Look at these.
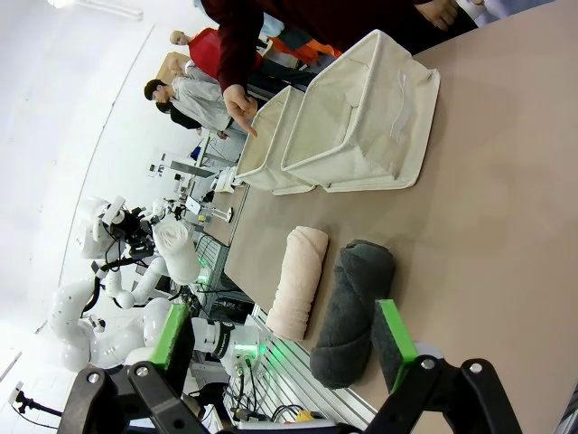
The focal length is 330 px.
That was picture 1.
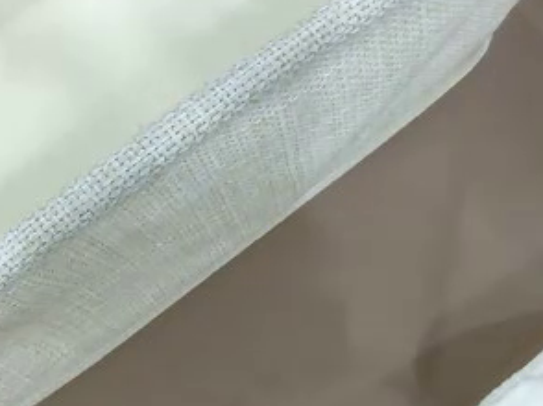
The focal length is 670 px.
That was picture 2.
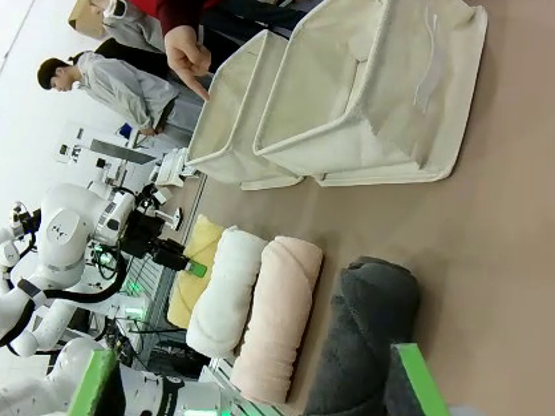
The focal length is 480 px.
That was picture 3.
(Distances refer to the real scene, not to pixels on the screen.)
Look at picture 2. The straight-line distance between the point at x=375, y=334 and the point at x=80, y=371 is 10.8 centimeters.
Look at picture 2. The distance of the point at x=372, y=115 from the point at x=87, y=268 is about 9.8 centimeters.
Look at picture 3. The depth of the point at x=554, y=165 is 35.8 centimeters.
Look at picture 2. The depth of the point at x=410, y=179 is 25.1 centimeters.
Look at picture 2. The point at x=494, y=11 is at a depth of 18.8 centimeters.
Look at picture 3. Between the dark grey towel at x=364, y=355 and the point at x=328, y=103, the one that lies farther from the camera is the point at x=328, y=103.
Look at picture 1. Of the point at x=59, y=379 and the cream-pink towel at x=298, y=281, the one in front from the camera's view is the cream-pink towel at x=298, y=281.
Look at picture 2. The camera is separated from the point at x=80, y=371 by 22.8 centimeters.
